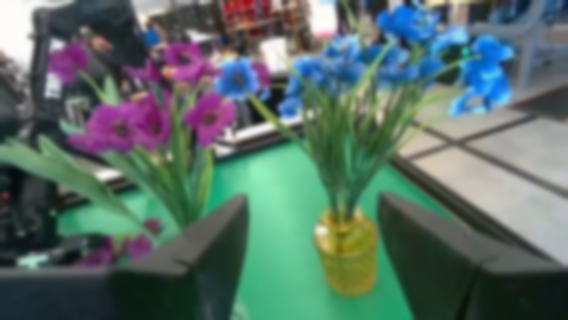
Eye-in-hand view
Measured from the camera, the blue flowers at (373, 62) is 0.235 m away.
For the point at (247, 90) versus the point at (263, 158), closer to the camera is the point at (247, 90).
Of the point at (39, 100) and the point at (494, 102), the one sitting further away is the point at (39, 100).
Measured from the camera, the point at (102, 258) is 0.427 m away.
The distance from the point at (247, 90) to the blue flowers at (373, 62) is 0.110 m.
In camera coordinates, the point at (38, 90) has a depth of 0.419 m.
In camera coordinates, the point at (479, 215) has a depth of 0.382 m.
